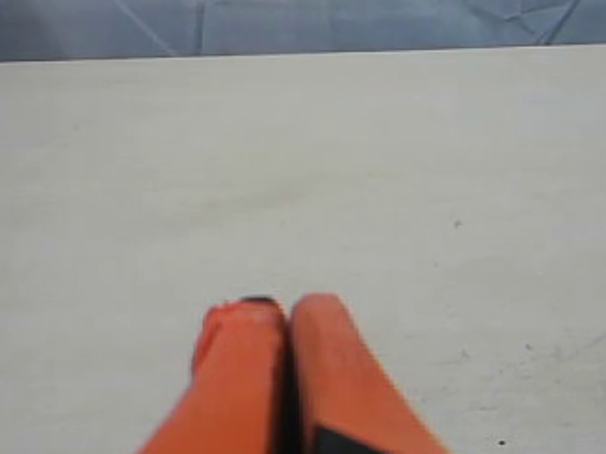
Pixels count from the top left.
### How far away from the viewer does point <160, 147> sit?
(A) 28.0 centimetres (B) 57.6 centimetres
B

### Which would the camera see as farther away: point <463, 378> or point <26, 235>?
(A) point <463, 378> (B) point <26, 235>
B

### Can you tell how far point <359, 123> is from the camera?
(A) 258.8 centimetres (B) 28.3 centimetres (C) 123.8 centimetres (D) 59.2 centimetres
D

